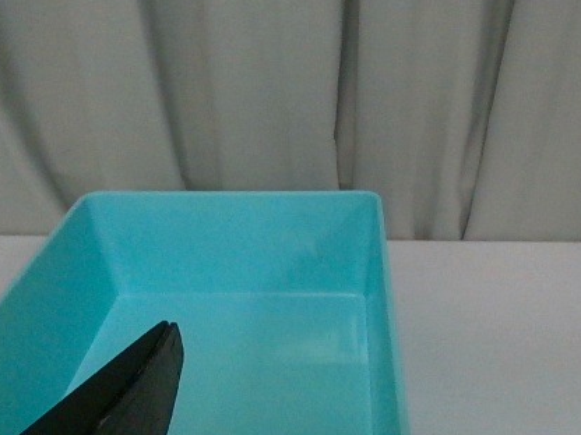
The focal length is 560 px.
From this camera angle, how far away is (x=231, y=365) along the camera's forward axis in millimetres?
432

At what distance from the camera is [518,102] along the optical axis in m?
0.446

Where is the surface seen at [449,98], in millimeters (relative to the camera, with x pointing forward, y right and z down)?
(461, 135, -101)

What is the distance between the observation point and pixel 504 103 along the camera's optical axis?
449mm

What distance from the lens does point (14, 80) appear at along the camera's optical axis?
1.655 ft

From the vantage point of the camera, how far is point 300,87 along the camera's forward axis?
18.24 inches

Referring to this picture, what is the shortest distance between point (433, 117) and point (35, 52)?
1.122ft

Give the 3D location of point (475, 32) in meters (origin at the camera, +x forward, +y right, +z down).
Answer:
(0.426, 0.146, -0.147)

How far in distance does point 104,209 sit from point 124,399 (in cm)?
40.7

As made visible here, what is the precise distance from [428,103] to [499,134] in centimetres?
6.8

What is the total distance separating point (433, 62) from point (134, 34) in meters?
0.240

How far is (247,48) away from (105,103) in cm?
13.7

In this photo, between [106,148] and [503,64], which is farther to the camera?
[106,148]

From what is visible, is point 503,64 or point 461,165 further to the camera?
point 461,165

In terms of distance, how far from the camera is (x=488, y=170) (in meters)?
0.493

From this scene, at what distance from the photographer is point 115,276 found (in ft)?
1.641

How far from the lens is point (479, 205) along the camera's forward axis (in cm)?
52.2

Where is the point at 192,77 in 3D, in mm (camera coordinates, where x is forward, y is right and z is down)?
(485, -83, -120)

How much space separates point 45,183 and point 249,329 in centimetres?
25.7

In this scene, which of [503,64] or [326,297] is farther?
[326,297]

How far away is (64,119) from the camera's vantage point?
52.1 centimetres
